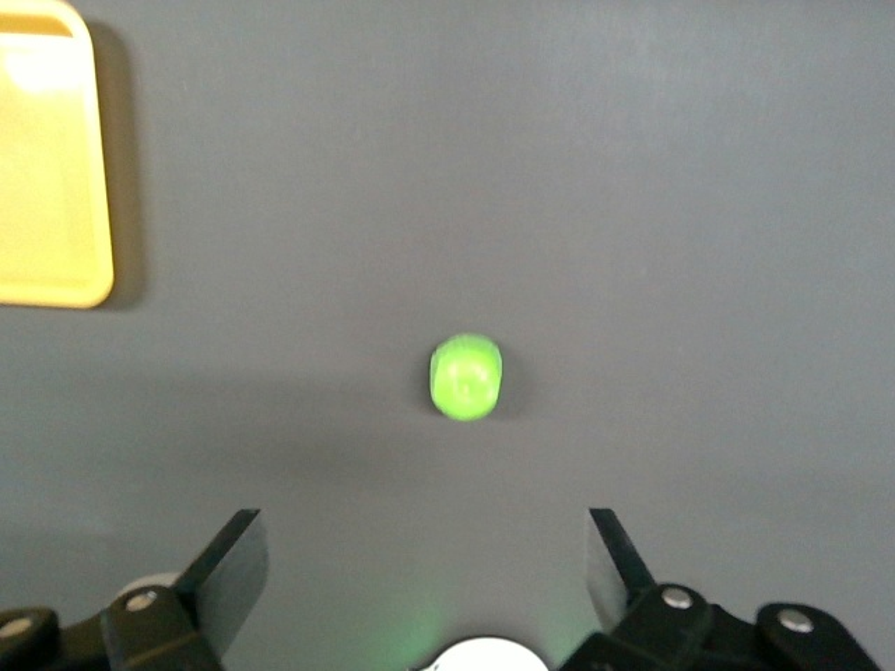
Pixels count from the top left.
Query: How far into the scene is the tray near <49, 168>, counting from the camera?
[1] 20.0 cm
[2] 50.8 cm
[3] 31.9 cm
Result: 2
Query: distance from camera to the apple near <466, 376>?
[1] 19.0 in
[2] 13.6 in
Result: 1
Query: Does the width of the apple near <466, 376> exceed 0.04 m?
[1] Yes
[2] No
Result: 1
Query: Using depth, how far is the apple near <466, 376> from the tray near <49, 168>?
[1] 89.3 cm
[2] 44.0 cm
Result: 2
